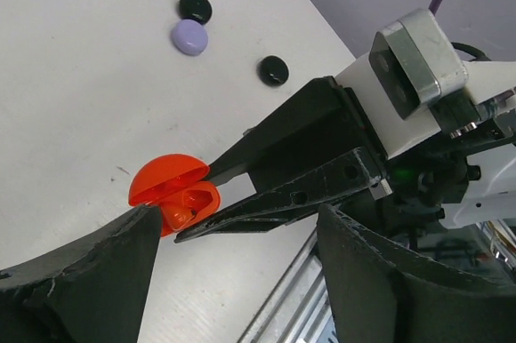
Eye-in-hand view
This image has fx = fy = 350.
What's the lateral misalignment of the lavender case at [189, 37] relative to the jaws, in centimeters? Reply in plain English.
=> Measured left/right from the fingertips, the lavender case at [189, 37] sits 6.7 centimeters to the left.
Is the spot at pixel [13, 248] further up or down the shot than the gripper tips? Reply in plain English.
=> The spot at pixel [13, 248] is further down in the shot.
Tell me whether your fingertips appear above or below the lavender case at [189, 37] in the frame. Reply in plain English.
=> In the frame, the fingertips are below the lavender case at [189, 37].
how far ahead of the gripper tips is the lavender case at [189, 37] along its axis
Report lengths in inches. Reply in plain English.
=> In the gripper's forward direction, the gap from the tips to the lavender case at [189, 37] measures 13.8 inches.
